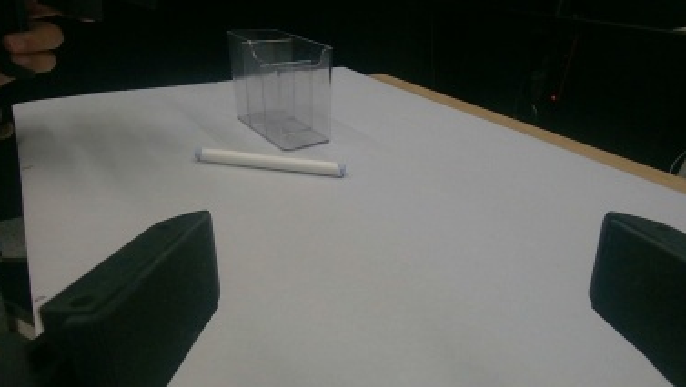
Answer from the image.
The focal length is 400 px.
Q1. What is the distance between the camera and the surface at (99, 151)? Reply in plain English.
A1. Depth: 0.393 m.

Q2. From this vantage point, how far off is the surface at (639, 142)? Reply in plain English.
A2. Roughly 1.640 m.

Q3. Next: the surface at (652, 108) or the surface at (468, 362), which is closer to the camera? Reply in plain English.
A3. Should be the surface at (468, 362).

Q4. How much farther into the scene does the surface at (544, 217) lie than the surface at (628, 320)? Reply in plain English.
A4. Looks like 0.255 m.

